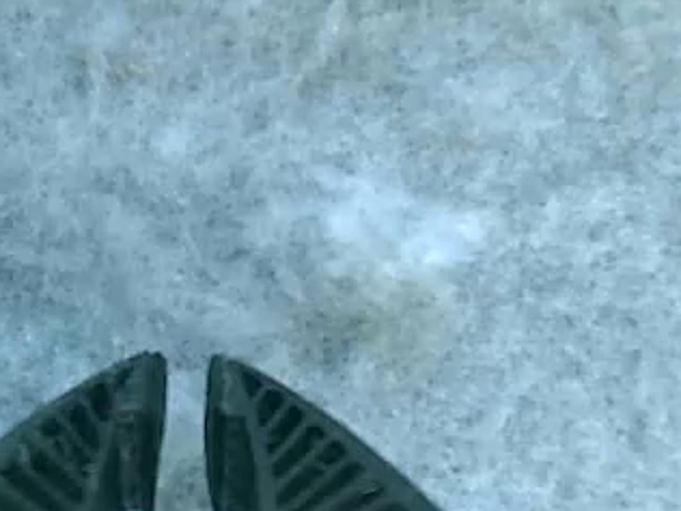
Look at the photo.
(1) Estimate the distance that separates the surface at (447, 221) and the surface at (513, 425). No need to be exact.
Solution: It comes to 3 centimeters.
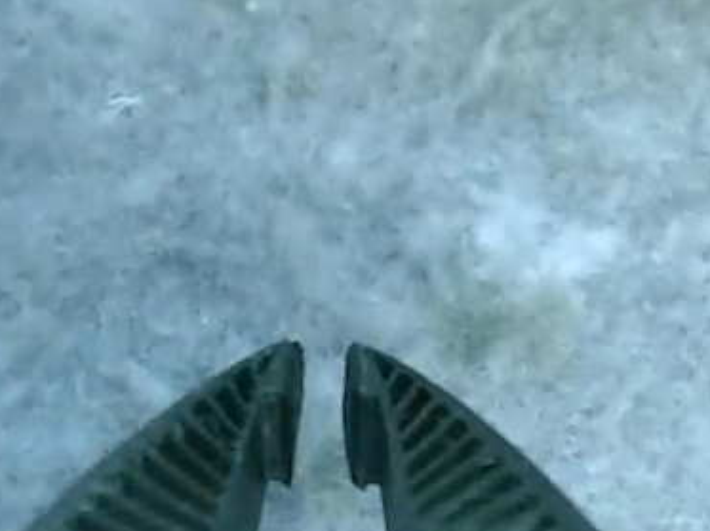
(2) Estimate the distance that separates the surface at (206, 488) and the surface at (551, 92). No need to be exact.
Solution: It comes to 8 centimeters.
